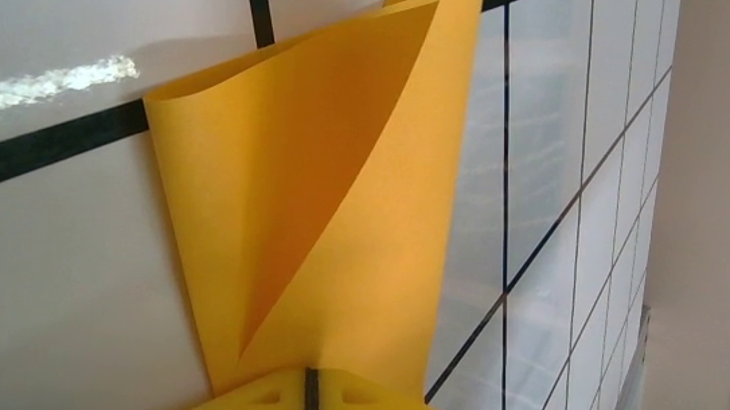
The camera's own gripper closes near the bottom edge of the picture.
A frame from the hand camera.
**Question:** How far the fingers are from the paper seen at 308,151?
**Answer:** 0.043 metres.

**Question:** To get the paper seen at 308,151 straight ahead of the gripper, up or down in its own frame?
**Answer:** Up.

